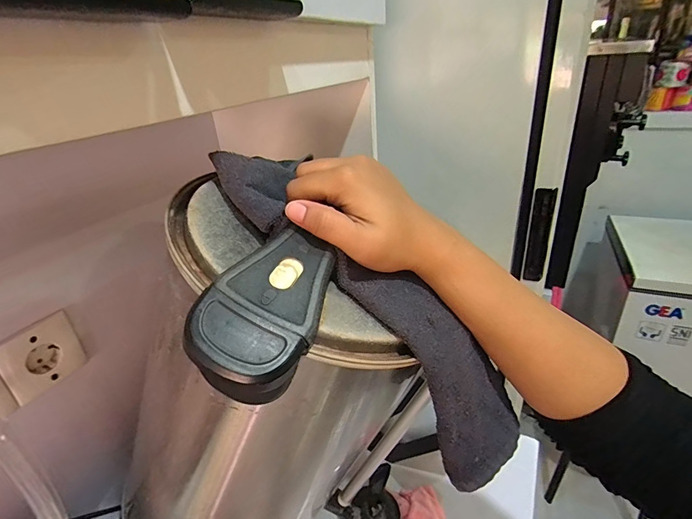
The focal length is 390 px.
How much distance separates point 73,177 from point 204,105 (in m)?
0.391

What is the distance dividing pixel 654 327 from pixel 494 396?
131.2 cm

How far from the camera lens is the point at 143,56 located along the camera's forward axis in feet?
0.792

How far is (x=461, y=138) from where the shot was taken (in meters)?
0.736

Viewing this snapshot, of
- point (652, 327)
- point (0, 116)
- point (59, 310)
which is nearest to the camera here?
point (0, 116)

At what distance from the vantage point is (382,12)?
19.46 inches

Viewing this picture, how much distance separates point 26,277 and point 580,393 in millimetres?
624

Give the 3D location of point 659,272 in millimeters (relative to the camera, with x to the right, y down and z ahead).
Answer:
(978, 39, 1206)

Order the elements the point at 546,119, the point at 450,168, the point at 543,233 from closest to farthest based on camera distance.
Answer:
the point at 546,119 → the point at 543,233 → the point at 450,168

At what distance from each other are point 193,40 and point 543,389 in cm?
36.0

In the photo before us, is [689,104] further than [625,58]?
Yes

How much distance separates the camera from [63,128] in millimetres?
209

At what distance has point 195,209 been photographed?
29.6cm

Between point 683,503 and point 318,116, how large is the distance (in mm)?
568

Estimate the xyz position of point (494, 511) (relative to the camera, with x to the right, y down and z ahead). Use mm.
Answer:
(226, 384, 589)

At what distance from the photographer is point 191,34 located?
0.267m

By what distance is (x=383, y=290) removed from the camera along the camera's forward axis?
0.904ft

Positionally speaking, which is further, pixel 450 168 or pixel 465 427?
pixel 450 168

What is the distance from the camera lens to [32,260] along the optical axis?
1.658 ft

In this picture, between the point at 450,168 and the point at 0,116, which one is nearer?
the point at 0,116

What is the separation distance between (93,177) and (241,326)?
503mm

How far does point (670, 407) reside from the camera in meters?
0.279

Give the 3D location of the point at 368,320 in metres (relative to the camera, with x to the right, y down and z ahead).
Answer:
(0.015, 0.042, 0.263)
